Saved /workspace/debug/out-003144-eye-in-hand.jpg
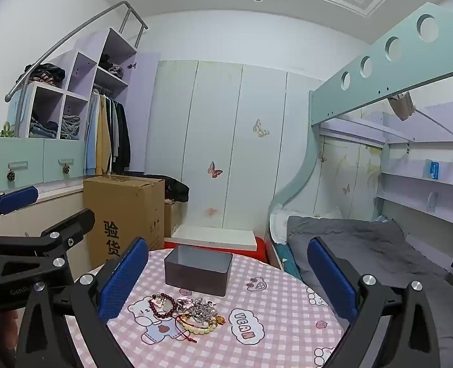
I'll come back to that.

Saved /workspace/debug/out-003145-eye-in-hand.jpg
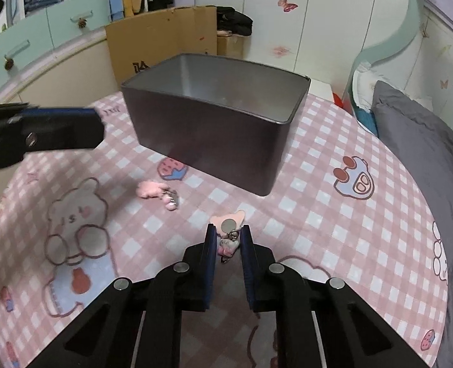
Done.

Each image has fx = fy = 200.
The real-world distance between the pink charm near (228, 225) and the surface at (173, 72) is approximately 0.169 m.
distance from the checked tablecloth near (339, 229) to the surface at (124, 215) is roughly 0.165 m
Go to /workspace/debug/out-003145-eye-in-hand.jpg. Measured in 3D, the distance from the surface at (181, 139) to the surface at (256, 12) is 1.289 m.
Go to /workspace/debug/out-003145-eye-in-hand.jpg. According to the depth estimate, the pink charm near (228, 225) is 0.131 m from the camera.
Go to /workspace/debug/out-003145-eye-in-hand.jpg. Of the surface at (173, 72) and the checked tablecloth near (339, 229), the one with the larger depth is the surface at (173, 72).
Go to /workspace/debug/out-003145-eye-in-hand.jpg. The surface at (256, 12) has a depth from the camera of 0.880 m.
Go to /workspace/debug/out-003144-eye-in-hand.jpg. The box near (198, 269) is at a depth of 0.383 m.
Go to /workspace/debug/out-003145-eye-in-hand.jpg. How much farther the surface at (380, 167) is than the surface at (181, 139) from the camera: 0.029 m.
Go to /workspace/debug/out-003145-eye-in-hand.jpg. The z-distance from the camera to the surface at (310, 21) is 0.805 m.
